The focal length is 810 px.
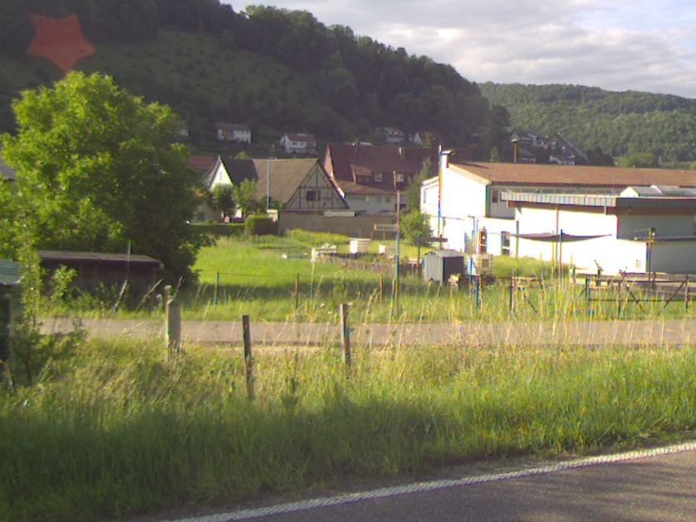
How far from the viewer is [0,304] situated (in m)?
7.24

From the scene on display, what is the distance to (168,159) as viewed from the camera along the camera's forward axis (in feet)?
110

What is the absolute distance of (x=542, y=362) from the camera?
7.85m

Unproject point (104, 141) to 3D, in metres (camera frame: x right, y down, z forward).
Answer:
(-9.91, -4.77, 34.64)

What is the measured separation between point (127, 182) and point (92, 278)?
11269 mm

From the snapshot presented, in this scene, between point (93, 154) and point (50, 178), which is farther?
point (50, 178)

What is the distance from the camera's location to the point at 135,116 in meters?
35.9

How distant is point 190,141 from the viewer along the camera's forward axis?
1395 inches

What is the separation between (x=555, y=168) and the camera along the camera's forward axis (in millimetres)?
75423

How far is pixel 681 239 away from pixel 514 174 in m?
20.1

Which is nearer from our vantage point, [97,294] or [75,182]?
[97,294]

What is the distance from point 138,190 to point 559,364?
95.2ft

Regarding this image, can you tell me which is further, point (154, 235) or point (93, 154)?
point (154, 235)

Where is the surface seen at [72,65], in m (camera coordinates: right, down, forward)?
(-11.34, -7.84, 34.92)

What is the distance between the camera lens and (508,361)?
748cm

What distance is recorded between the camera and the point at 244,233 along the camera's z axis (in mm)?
75536

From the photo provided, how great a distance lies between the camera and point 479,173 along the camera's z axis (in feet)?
230

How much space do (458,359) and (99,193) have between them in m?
26.9

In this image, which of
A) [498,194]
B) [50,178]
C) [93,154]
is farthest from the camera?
[498,194]

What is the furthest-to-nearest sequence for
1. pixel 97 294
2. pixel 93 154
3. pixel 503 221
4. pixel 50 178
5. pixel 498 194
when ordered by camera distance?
pixel 498 194 > pixel 503 221 > pixel 50 178 > pixel 93 154 > pixel 97 294

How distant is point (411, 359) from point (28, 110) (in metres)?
29.9

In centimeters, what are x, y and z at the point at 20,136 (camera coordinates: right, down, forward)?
(-1344, -501, 3508)

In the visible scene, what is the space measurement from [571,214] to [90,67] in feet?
117
